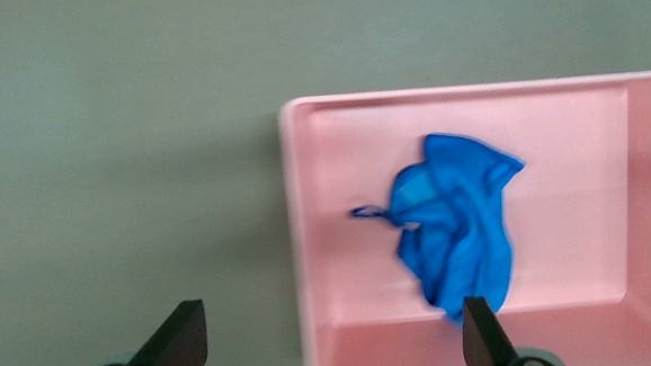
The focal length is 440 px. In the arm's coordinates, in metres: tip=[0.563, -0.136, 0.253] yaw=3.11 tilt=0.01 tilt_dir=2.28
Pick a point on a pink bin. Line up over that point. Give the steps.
Pink bin: pixel (612, 204)
Where the gripper would land: (347, 176)
Offset right in the picture ~ 0.259 m
Offset up in the picture ~ -0.032 m
Picture right, in the arm's axes = (cos(yaw), sin(yaw)) = (cos(3.11), sin(3.11)) = (-1.000, 0.032)
Picture up, in the arm's axes = (-sin(yaw), cos(yaw)) = (-0.032, -1.000)
Move = offset right * picture right + offset up * picture up = 0.259 * (-1.000, 0.032) + (-0.032) * (-0.032, -1.000) = (-0.258, 0.040) m
Goal = tip + move = (0.563, -0.136) + (-0.258, 0.040) = (0.305, -0.096) m
Length of the move = sqrt((-0.258)**2 + 0.040**2) = 0.261 m
Lined up before the move (within 0.02 m)? 0.261 >= 0.02, so no
